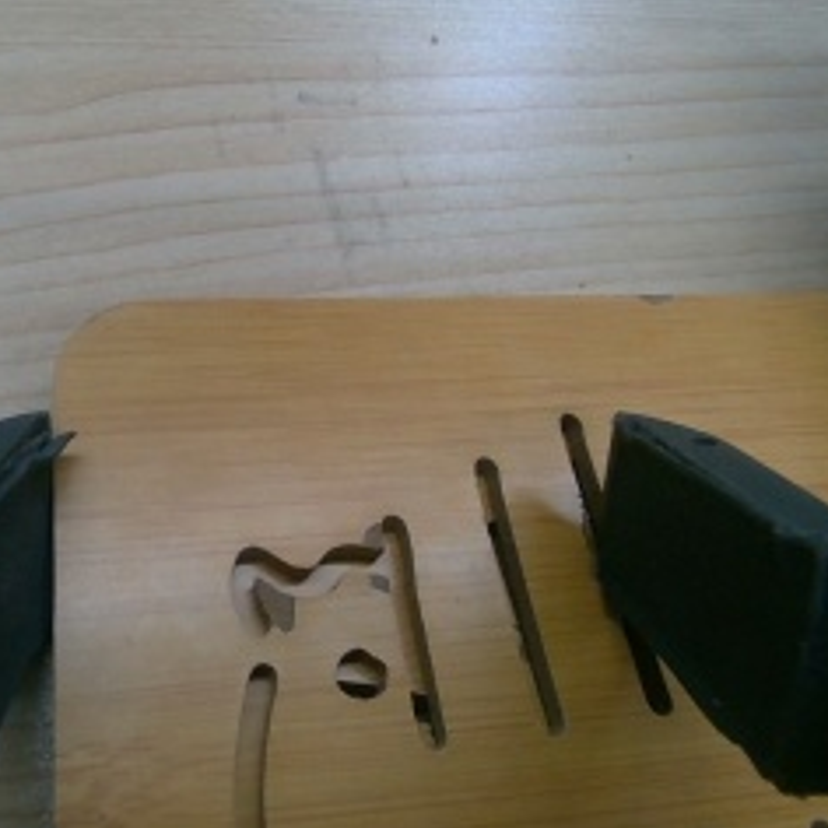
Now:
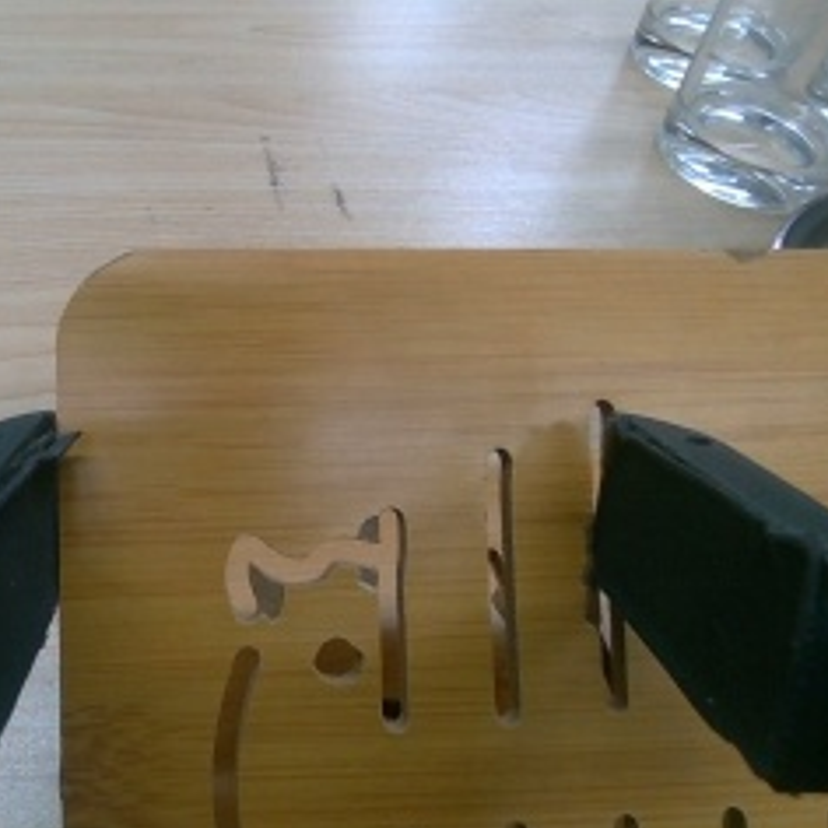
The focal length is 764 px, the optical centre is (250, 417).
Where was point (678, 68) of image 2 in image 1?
out of view
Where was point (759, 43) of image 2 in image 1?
out of view
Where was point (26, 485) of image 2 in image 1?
on the gripper
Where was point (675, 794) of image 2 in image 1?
moved
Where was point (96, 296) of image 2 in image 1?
moved
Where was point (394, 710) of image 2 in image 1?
moved
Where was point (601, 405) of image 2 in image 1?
moved
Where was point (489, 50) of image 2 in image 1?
out of view
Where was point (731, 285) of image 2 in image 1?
moved
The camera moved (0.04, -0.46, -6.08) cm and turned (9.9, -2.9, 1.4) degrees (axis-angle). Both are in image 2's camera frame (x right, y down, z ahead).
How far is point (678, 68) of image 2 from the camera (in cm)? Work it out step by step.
Match in image 1: out of view, so can't triangulate
Depth ≈ 32.1 cm
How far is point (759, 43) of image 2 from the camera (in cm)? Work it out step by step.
Match in image 1: out of view, so can't triangulate
Depth ≈ 24.0 cm
